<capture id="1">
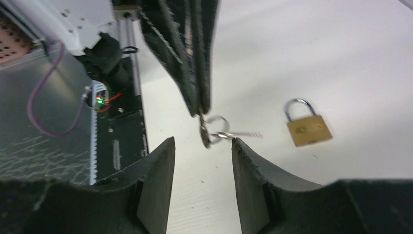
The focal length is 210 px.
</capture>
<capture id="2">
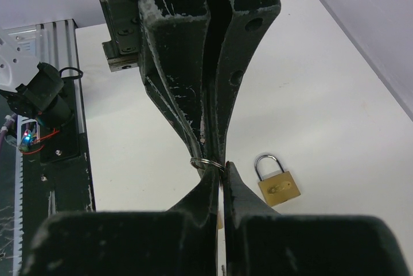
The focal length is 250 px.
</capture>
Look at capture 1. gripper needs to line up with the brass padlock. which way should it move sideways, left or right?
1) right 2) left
1
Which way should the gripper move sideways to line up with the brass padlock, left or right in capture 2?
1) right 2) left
1
